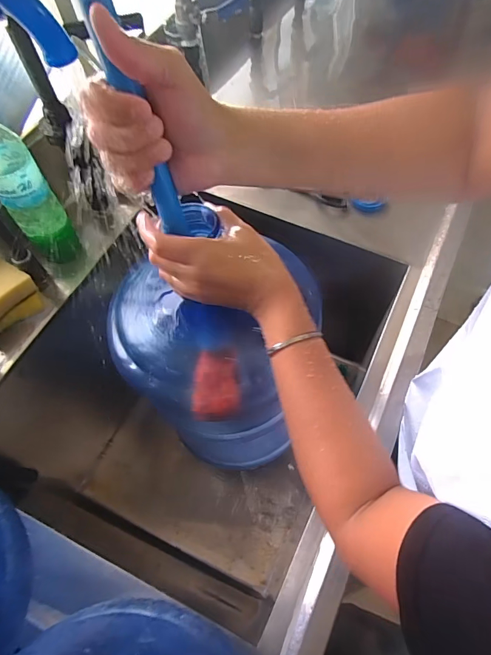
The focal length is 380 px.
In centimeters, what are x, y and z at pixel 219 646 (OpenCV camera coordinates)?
(-2.2, 26.7, 29.5)

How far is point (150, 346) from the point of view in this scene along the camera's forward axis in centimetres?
41.2

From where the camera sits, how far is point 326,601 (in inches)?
14.04

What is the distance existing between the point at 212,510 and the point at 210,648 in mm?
459

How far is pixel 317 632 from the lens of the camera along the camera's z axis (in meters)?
0.35

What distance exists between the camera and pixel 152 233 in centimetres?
33.8

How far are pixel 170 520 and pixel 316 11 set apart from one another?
1.33 m

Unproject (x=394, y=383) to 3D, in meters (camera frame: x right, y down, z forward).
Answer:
(0.194, 0.075, 0.478)

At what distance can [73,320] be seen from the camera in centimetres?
66.7

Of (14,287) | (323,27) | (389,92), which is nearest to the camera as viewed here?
(14,287)

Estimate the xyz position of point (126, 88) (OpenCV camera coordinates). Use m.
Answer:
(-0.077, -0.156, 0.278)

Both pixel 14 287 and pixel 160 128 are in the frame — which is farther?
pixel 14 287

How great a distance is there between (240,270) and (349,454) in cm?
18.4

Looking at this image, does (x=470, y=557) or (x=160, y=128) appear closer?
(x=470, y=557)

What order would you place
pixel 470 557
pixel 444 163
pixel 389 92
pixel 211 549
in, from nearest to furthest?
pixel 470 557
pixel 444 163
pixel 211 549
pixel 389 92

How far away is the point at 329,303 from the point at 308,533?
2.009 ft

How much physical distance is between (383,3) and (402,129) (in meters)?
0.91

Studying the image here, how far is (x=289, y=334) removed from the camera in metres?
0.34

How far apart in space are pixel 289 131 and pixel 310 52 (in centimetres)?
110.8

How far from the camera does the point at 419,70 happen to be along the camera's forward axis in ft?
2.94

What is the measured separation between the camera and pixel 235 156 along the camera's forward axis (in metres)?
0.32

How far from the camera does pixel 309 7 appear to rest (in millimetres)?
1110

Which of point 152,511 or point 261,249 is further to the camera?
point 152,511
